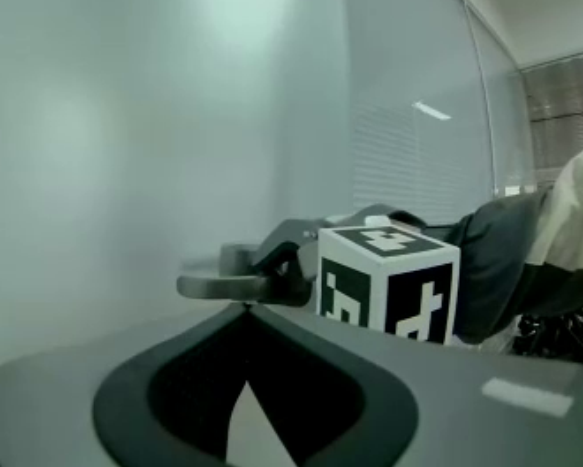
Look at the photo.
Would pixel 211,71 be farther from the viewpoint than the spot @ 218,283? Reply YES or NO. YES.
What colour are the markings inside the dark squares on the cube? White
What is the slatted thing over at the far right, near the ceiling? Window blinds
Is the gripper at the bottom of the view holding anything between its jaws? Nothing that can be seen
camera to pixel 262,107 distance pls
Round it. 49 cm.
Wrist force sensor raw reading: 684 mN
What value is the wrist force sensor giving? 684 mN
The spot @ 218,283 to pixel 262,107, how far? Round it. 38 cm.
